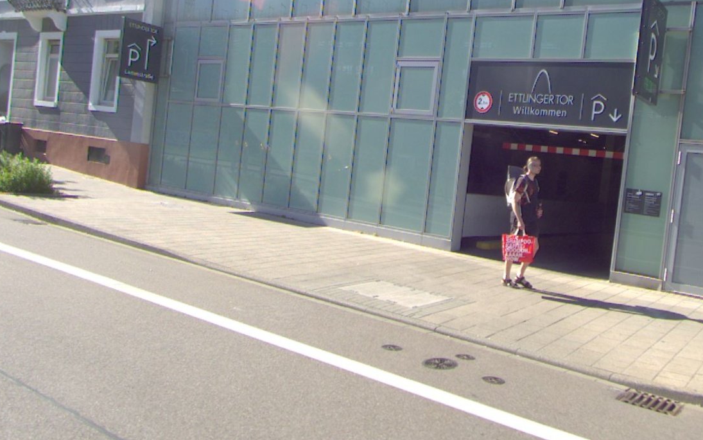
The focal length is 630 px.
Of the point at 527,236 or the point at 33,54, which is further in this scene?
the point at 33,54

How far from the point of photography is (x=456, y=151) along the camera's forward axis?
40.8ft

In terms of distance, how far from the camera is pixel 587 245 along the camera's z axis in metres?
17.3

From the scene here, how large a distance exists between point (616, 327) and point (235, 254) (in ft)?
19.5

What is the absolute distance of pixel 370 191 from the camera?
13858 mm

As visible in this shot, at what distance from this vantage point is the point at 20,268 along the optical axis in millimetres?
8043

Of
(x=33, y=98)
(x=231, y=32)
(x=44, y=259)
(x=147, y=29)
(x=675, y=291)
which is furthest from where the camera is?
(x=33, y=98)

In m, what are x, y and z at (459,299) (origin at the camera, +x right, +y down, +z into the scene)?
(1.47, 1.04, 8.51)

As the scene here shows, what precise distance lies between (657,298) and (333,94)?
328 inches

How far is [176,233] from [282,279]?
367cm

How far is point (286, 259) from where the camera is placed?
10449 mm

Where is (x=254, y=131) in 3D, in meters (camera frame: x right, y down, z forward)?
(-2.35, -2.12, 16.33)

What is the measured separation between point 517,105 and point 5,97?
21.2m

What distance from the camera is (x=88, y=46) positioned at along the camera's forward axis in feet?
68.4

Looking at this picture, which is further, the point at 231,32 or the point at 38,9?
the point at 38,9

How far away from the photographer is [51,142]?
22.1 m

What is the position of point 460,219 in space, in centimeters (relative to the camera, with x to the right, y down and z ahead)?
(220, -1, 1256)

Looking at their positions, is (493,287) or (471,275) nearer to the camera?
(493,287)

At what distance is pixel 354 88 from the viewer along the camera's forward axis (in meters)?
14.2

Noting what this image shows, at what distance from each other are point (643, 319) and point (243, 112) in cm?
1141

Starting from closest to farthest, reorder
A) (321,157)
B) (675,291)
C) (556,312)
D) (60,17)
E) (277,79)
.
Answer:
(556,312) → (675,291) → (321,157) → (277,79) → (60,17)

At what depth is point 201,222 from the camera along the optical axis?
44.3 ft

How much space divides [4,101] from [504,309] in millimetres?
23334
